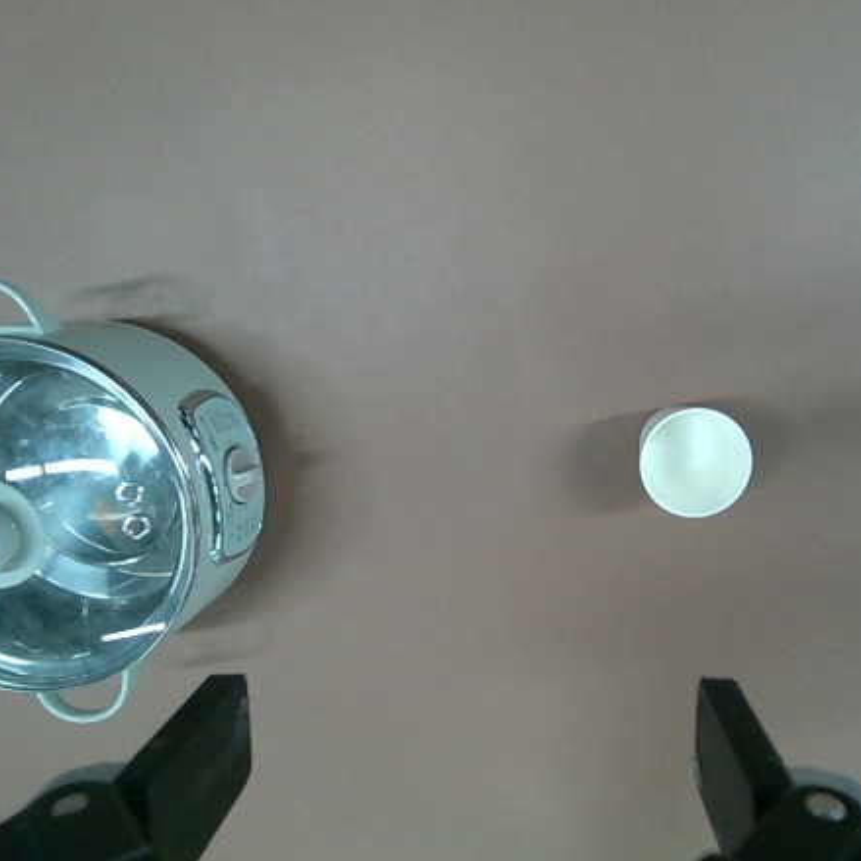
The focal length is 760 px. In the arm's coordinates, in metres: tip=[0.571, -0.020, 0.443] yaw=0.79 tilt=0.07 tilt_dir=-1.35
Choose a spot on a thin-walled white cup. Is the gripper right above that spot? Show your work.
Thin-walled white cup: pixel (695, 452)
Spot straight below the gripper: (527, 428)
Error right in the image: about 0.124 m
Error up in the image: about -0.013 m
Image right, in the arm's axes = (cos(yaw), sin(yaw)) = (cos(0.79), sin(0.79)) = (0.704, 0.710)
Image up, in the arm's axes = (-sin(yaw), cos(yaw)) = (-0.710, 0.704)
Move = error right * image right + error up * image up = 0.124 * (0.704, 0.710) + (-0.013) * (-0.710, 0.704) = (0.097, 0.079) m
Goal = tip + move = (0.571, -0.020) + (0.097, 0.079) = (0.668, 0.059) m
Distance to move = sqrt(0.097^2 + 0.079^2) = 0.125 m
Lined up (within 0.02 m)? 0.125 >= 0.02, so no
